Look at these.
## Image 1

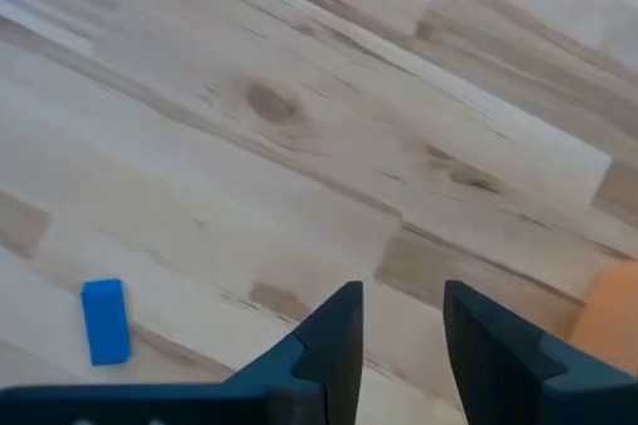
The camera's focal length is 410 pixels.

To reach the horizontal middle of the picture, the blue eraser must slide right.
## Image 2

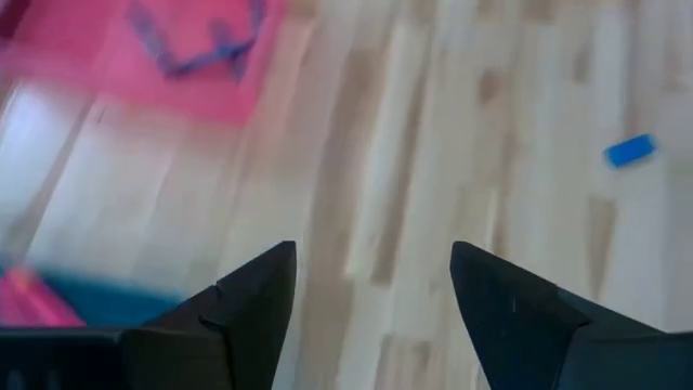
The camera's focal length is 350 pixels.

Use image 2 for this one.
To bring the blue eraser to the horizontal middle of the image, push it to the left.
